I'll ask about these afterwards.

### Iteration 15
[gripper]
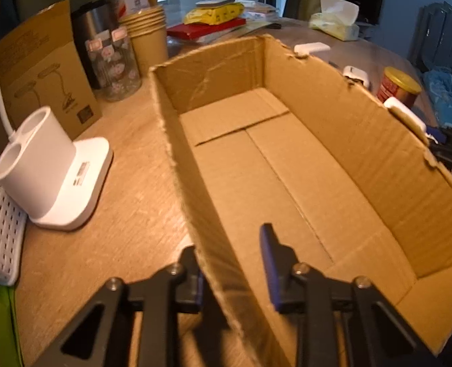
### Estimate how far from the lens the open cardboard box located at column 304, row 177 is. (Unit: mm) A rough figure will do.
157 millimeters from the camera.

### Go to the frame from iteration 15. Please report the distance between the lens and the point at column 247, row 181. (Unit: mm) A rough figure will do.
160 millimeters from the camera.

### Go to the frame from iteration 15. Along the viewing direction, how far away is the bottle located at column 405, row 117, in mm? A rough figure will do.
About 83 millimeters.


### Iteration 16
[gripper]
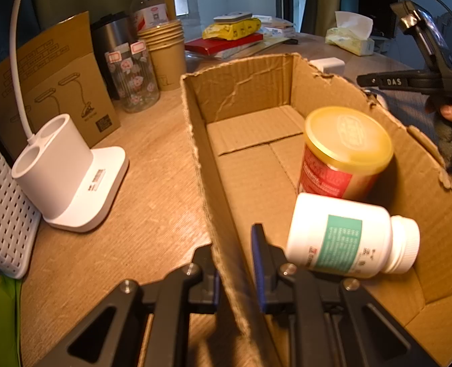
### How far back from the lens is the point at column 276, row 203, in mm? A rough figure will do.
I'd say 147 millimeters.


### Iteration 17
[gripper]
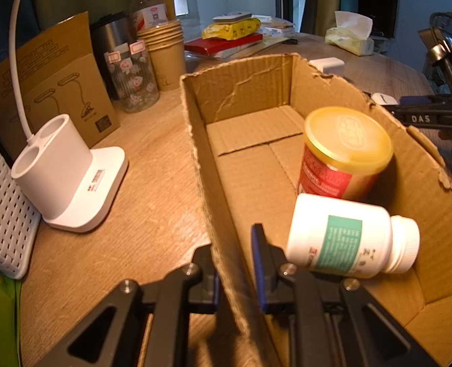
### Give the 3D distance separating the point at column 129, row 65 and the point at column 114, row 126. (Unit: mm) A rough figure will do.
It comes to 87 millimeters.

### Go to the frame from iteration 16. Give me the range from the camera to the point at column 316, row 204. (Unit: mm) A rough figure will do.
About 92 millimeters.


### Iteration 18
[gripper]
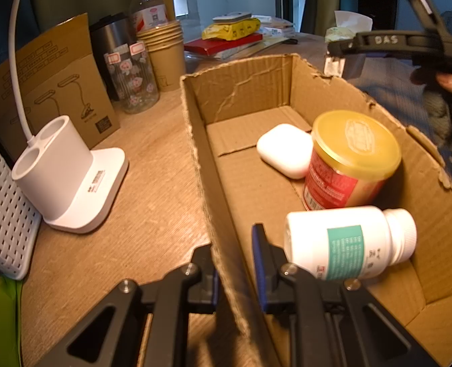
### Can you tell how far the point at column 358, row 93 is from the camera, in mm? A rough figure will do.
It's about 118 millimeters away.

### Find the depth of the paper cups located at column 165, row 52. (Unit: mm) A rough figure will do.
Maybe 254 millimeters.

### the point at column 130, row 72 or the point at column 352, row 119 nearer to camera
the point at column 352, row 119


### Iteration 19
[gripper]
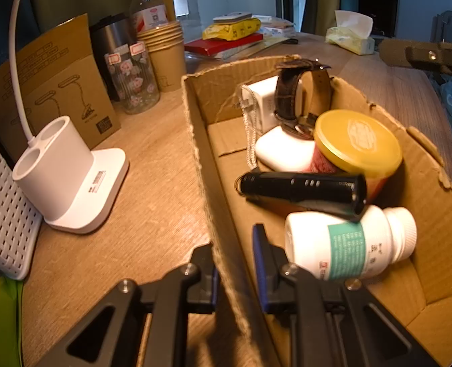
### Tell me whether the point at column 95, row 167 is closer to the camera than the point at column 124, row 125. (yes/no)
yes

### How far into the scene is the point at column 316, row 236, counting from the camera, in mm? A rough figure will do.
Its depth is about 84 millimeters.

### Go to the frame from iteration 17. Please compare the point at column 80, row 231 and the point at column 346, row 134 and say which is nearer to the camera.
The point at column 346, row 134 is closer to the camera.

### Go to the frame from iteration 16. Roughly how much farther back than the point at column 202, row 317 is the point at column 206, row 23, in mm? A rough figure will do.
1720 millimeters behind.

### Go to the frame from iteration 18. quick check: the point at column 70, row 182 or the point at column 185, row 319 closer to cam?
The point at column 185, row 319, by the look of it.

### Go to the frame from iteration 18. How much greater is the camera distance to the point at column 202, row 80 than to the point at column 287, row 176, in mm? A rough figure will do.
Approximately 26 millimeters.

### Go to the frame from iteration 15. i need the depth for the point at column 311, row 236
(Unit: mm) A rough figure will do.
Depth: 130 millimeters.

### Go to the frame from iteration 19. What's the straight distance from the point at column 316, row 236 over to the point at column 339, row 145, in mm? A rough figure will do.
I get 46 millimeters.

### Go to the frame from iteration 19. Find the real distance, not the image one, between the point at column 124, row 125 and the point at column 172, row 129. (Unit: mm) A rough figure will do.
Looks like 90 millimeters.

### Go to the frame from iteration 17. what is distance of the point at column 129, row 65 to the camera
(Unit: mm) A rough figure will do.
Estimated at 217 millimeters.

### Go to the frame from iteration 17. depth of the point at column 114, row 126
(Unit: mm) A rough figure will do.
Estimated at 249 millimeters.

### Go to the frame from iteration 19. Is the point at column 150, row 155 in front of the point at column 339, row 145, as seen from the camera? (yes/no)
no

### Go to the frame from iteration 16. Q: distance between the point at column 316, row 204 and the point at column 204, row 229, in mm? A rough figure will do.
Approximately 83 millimeters.

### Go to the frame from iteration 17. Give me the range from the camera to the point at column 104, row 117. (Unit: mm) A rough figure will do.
About 230 millimeters.

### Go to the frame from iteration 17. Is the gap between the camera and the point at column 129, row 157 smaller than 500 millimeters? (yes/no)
yes

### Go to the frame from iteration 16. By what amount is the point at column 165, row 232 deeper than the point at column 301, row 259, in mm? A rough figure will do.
57 millimeters, approximately.

